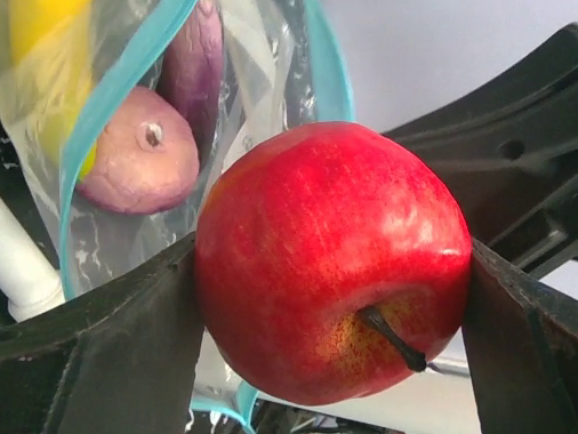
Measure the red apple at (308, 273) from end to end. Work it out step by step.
True size ≈ 6.6 cm
Edges: (206, 325), (455, 200)
Size in the image = √((455 − 206)² + (325 − 200)²) = 279 px
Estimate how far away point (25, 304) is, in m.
0.258
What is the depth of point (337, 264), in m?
0.103
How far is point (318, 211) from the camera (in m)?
0.105
